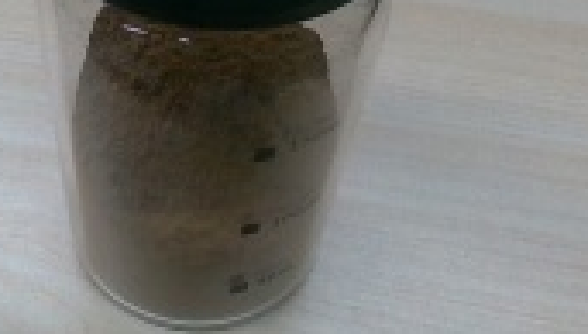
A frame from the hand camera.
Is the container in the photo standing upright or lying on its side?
Standing upright

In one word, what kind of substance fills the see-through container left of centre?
Powder

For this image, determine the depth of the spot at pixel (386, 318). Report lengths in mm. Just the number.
189

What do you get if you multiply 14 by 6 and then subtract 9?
75

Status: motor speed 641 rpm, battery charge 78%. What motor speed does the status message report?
The reported motor speed is 641 rpm.

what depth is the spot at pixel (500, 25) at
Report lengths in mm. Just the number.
264

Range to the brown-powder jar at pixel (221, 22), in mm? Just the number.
105

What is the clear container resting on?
A pale, wood-grained surface

